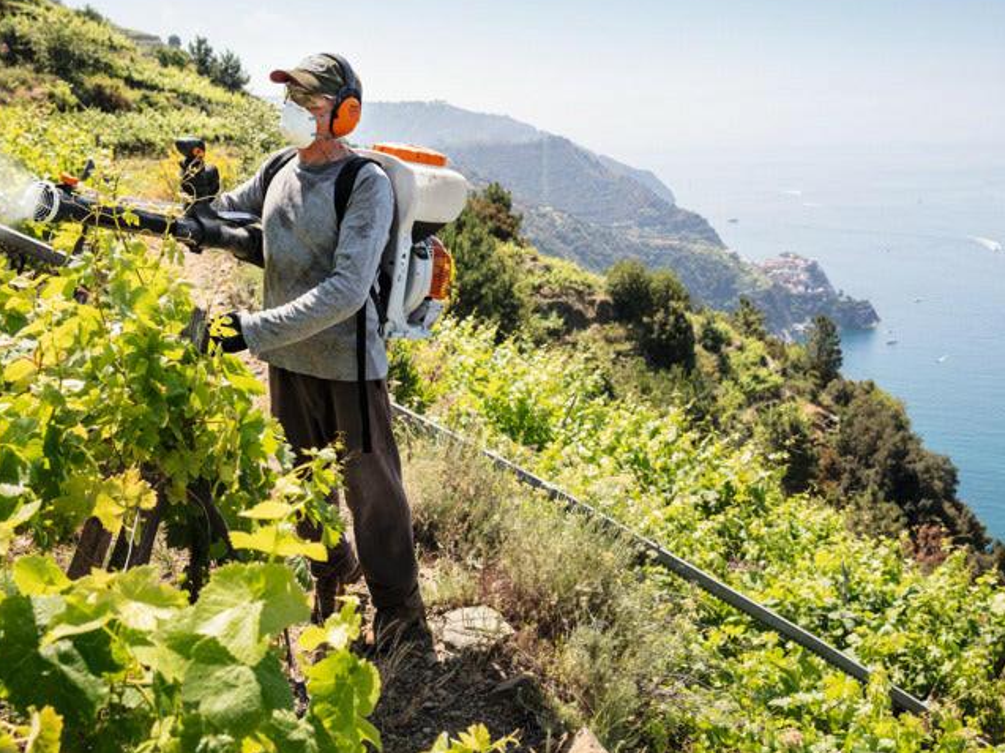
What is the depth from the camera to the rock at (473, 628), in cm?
368.0
